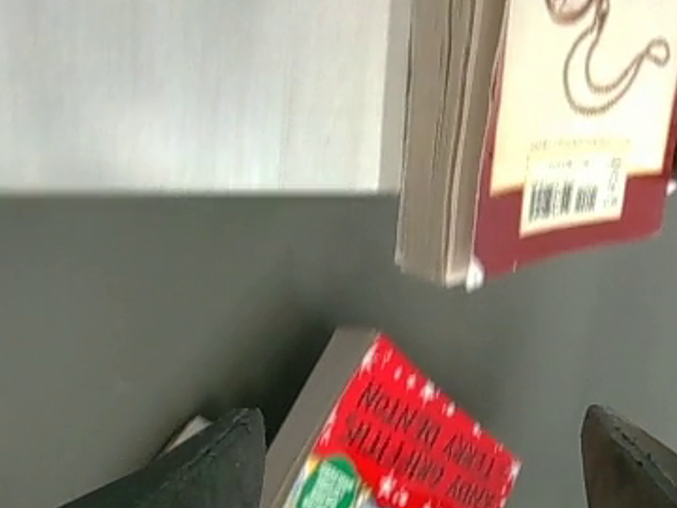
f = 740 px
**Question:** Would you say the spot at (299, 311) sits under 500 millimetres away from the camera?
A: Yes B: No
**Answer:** A

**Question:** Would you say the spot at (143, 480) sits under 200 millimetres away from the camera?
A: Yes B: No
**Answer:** A

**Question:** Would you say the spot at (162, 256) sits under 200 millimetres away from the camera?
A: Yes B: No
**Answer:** B

